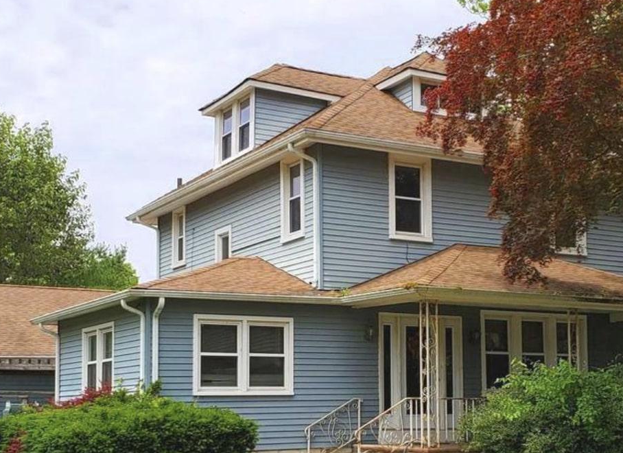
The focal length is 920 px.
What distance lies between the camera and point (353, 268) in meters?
18.1

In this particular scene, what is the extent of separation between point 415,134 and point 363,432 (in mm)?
6132

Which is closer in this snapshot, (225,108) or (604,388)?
(604,388)

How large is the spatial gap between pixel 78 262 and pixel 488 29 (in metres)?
32.3

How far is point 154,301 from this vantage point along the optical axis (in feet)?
54.5

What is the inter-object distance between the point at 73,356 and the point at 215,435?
8002 mm

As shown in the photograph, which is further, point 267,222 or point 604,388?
point 267,222

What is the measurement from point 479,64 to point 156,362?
7.62 meters

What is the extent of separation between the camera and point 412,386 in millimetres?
18095

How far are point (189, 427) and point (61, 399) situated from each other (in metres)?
8.78

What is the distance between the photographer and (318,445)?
17227 mm

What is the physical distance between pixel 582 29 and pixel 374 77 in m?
12.3

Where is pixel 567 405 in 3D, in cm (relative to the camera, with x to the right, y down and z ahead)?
(409, 287, 1422)

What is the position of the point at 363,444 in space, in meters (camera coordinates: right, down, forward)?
(0.98, 4.12, 17.07)

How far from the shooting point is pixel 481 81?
13.8m

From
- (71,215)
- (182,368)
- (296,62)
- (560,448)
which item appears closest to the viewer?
(560,448)

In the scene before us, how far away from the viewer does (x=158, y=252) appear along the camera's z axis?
2549cm

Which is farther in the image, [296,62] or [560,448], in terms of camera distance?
[296,62]

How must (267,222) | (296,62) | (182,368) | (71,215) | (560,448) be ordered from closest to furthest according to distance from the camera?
(560,448)
(182,368)
(267,222)
(296,62)
(71,215)

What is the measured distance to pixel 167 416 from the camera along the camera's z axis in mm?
13935

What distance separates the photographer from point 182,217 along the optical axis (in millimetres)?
23880

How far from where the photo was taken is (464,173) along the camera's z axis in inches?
767

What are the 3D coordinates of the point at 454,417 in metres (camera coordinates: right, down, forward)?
(2.68, 3.58, 16.81)
